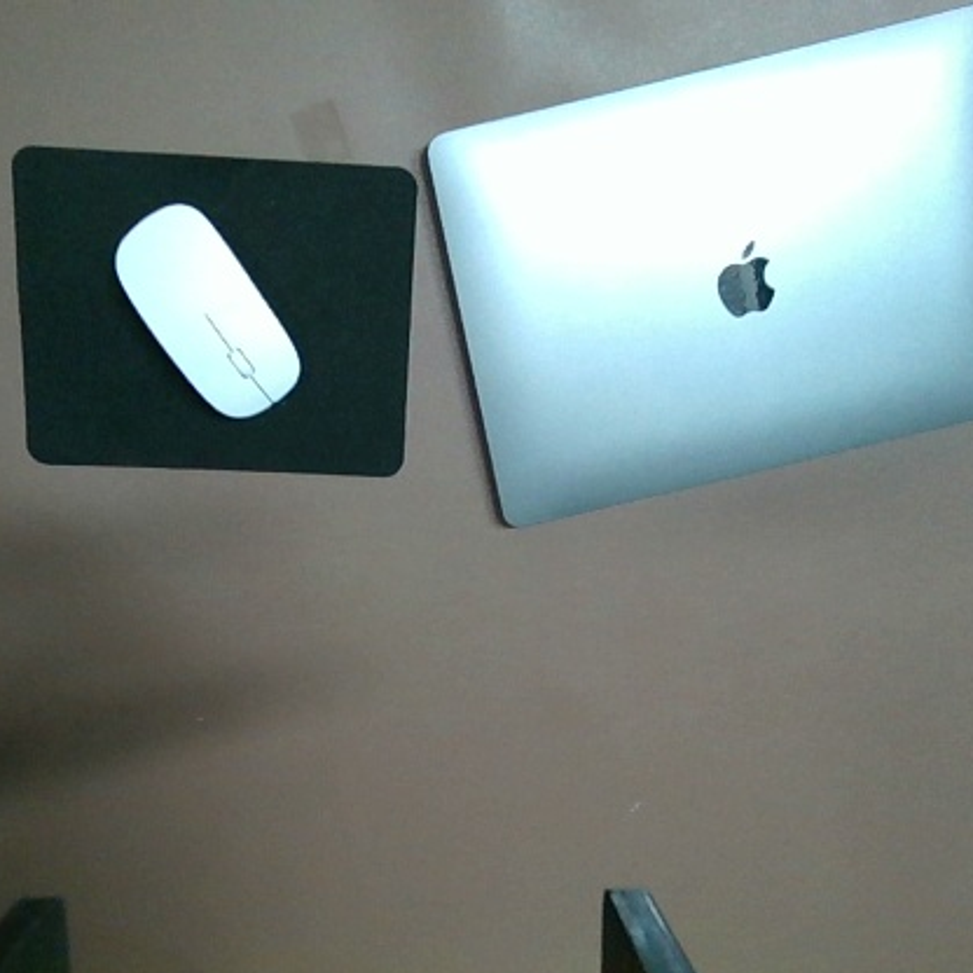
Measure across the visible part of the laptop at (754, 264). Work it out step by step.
Actual span ≈ 21.0 cm
Endpoints: (708, 73), (802, 460)
Span in the image = √((802 − 708)² + (460 − 73)²) = 398 px
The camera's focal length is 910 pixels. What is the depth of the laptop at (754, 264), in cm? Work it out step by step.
Depth = focal length × actual span / span in the image = 910 × 21.0 / 398 = 48.0 cm
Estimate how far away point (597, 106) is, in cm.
45.5
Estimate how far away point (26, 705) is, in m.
0.537
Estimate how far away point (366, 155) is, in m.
0.461
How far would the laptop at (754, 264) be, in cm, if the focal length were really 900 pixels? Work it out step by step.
Depth = focal length × actual span / span in the image = 900 × 21.0 / 398 = 47.5 cm
